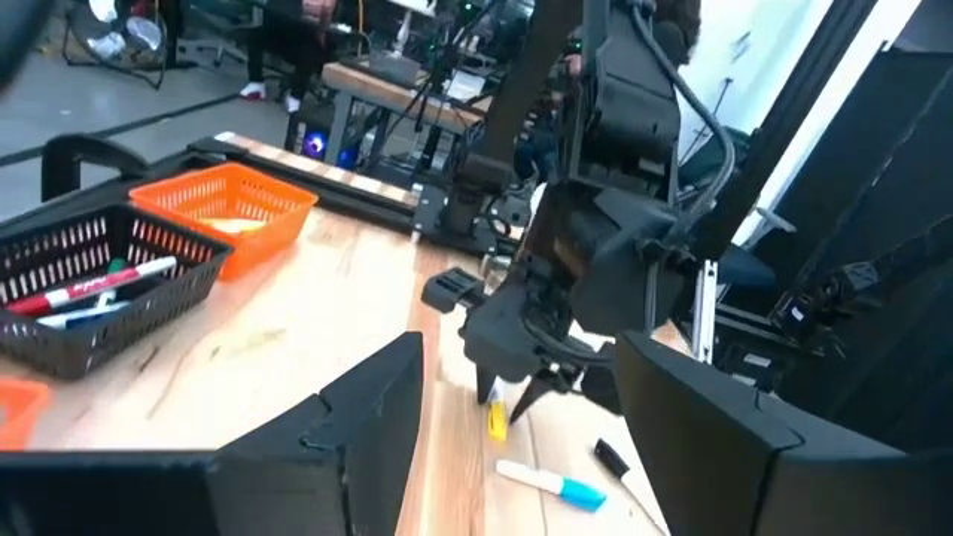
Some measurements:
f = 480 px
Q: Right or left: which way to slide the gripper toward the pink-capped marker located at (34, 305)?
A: Left
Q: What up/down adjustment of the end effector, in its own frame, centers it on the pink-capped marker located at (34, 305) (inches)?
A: Down 3.2 inches
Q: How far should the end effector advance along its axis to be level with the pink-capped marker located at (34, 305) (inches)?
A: 8.2 inches
